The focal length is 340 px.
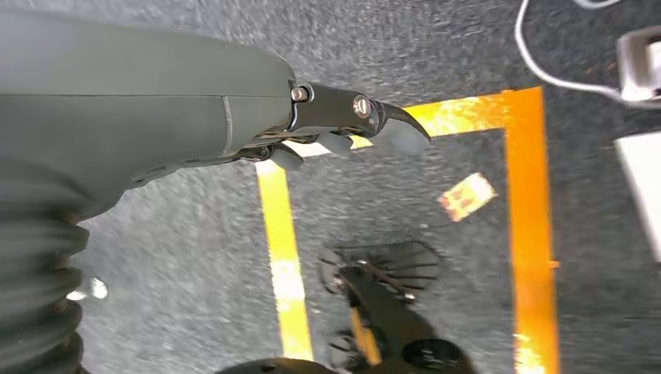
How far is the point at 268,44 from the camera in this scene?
771mm

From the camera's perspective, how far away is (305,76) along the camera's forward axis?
751mm

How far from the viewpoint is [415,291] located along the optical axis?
0.706m

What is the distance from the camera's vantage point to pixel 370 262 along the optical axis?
72.4 cm
